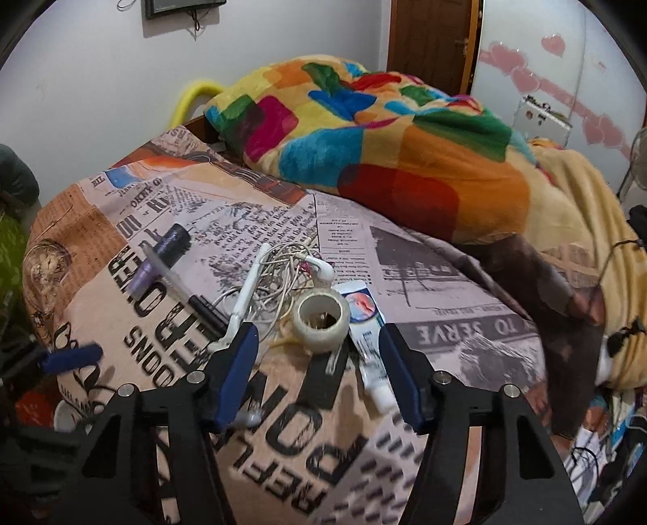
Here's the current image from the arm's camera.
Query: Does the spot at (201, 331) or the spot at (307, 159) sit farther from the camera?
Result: The spot at (307, 159).
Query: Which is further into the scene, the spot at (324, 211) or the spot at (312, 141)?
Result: The spot at (312, 141).
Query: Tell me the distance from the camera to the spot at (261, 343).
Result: 17.7 cm.
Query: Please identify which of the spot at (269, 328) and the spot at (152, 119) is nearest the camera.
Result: The spot at (269, 328).
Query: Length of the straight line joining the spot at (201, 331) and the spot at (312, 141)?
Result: 32.8 cm.
